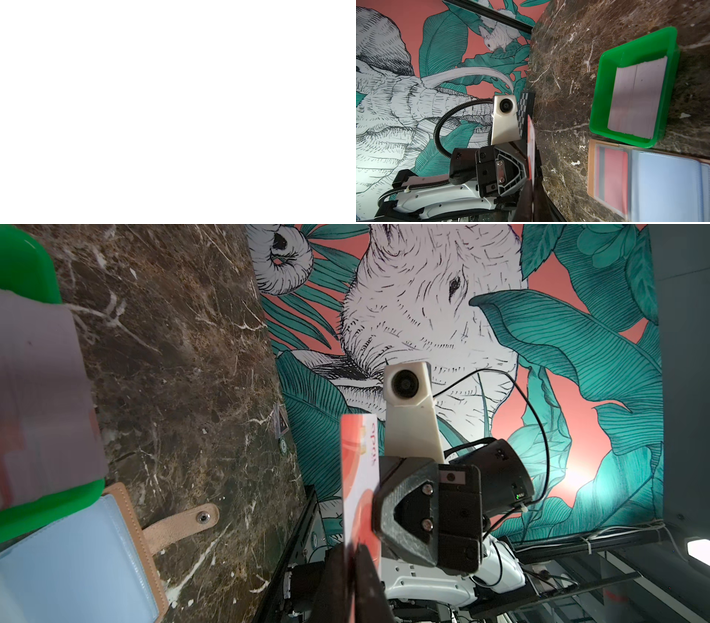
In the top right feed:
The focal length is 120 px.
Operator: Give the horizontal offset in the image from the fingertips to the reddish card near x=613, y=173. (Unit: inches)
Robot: I'd say 5.3 inches right.
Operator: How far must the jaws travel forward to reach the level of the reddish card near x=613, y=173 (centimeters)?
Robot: The reddish card near x=613, y=173 is 8.3 centimeters ahead.
